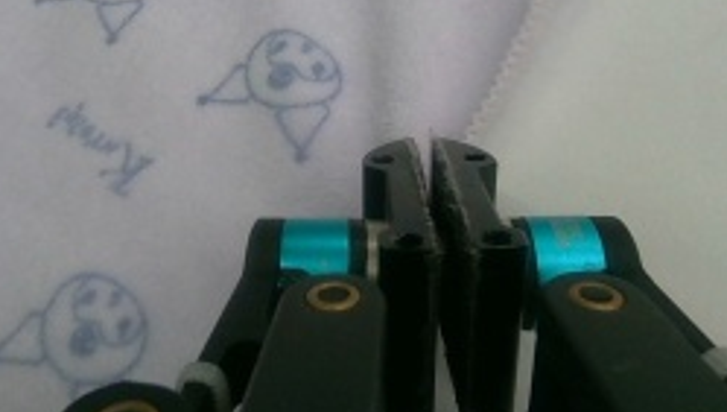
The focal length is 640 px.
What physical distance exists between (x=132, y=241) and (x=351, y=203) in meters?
0.041

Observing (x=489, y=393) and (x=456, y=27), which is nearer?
(x=489, y=393)

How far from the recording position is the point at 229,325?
0.074 m

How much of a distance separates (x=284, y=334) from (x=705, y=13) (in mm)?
118

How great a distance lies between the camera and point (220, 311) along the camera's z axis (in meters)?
0.109

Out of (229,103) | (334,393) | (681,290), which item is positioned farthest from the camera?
(229,103)

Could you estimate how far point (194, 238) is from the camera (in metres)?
0.118

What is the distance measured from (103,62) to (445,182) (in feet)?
0.284

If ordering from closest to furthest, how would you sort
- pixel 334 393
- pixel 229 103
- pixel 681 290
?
1. pixel 334 393
2. pixel 681 290
3. pixel 229 103

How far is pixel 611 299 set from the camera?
2.76 inches

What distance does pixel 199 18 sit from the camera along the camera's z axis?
0.474ft

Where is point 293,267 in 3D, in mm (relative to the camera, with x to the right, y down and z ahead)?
(-9, 8, 83)

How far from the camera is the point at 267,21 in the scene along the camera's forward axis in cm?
13.9

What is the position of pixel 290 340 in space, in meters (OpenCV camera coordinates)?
(-0.007, 0.013, 0.064)

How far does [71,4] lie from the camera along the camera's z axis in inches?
5.97

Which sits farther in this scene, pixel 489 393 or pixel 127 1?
pixel 127 1

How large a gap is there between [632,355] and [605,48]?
8.7cm

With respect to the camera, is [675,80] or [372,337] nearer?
[372,337]

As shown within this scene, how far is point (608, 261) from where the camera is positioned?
79mm

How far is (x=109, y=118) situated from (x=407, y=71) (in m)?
0.063

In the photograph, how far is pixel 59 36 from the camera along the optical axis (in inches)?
5.73

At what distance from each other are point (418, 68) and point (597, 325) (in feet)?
0.250

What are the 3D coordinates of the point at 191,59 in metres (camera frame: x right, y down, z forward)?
(-0.038, -0.032, 0.138)
